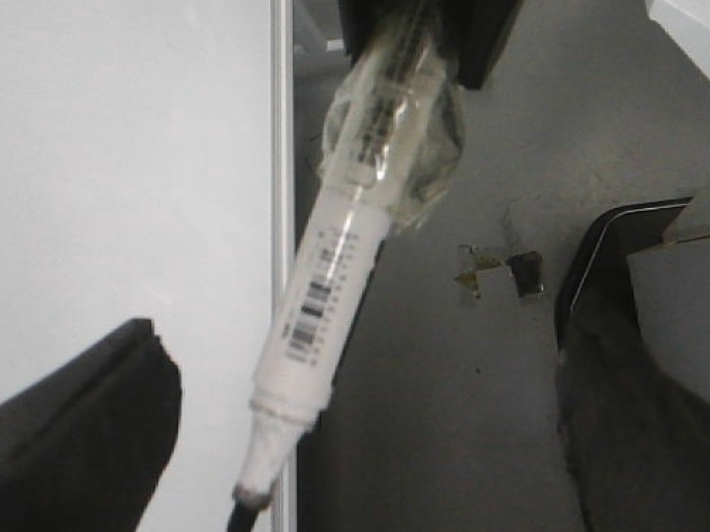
Question: Find the marker. Give the pixel, then the depth in metres.
Answer: (331, 289), 0.13 metres

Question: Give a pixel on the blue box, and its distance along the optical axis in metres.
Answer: Not in the image.

Question: Given 0.2 metres, is the surface at (95, 501) nearer the camera than that? (Y/N)
Answer: Y.

